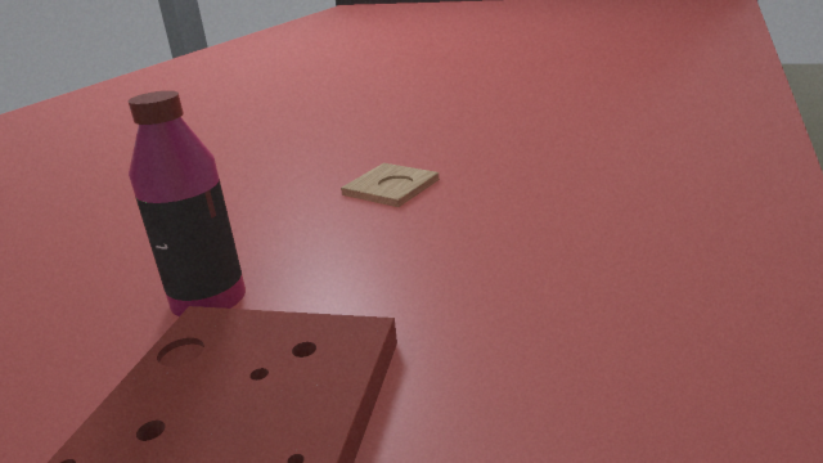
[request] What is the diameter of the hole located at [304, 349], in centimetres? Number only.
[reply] 1.4
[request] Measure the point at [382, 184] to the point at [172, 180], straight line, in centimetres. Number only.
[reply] 25.0
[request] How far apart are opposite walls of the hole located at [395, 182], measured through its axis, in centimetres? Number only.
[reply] 3.4
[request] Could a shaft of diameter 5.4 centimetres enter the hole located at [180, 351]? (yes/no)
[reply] No
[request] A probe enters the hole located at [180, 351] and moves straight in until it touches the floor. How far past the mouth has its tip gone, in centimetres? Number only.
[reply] 0.5
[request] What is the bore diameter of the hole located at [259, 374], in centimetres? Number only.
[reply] 1.0
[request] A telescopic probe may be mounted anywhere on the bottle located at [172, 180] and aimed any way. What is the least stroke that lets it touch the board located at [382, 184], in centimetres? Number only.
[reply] 15.8
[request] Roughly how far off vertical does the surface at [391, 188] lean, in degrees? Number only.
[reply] 84
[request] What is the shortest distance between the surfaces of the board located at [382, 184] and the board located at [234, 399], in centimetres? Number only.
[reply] 19.5
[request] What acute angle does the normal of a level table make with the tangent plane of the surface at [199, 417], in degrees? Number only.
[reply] 90
